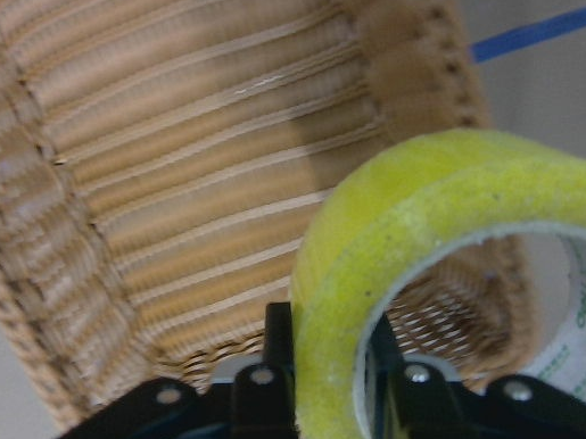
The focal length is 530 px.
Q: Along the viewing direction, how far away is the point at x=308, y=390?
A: The distance between the lens and the point at x=308, y=390 is 0.134 meters.
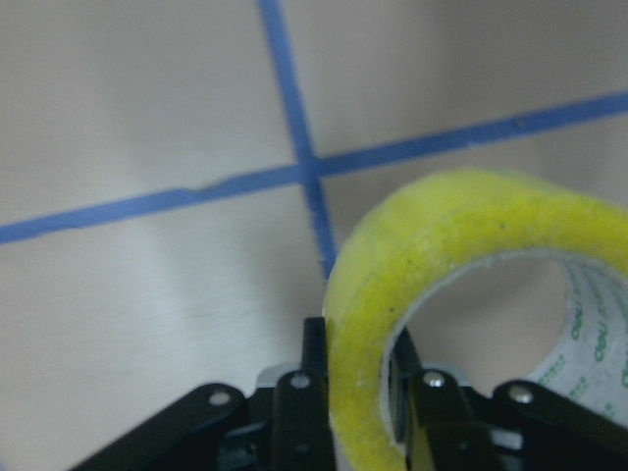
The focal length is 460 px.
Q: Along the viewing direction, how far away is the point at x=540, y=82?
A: The distance between the lens and the point at x=540, y=82 is 0.209 meters.
